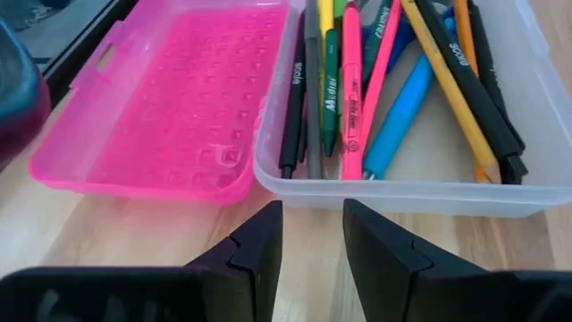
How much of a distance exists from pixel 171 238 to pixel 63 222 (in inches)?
3.27

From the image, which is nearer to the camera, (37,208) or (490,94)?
(490,94)

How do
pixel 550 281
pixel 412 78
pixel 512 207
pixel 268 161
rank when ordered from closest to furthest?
pixel 550 281
pixel 512 207
pixel 268 161
pixel 412 78

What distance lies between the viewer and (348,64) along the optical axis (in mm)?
173

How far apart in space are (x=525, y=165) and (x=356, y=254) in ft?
0.329

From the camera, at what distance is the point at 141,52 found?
0.799ft

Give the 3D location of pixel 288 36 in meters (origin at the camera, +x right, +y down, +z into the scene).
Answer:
(0.000, -0.084, 0.189)

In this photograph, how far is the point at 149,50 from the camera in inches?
9.84

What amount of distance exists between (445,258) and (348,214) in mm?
38

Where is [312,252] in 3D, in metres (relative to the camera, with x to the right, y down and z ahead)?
(0.012, 0.044, 0.144)

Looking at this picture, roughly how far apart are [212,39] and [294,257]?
205 mm

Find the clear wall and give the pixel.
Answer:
(403, 193)

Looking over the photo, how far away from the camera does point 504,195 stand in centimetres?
10.6

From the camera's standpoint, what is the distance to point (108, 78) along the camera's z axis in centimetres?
21.6

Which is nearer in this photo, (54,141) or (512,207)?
(512,207)

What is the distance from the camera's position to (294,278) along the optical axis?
0.456ft

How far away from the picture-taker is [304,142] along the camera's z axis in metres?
0.162

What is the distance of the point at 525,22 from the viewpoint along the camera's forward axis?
5.79 inches
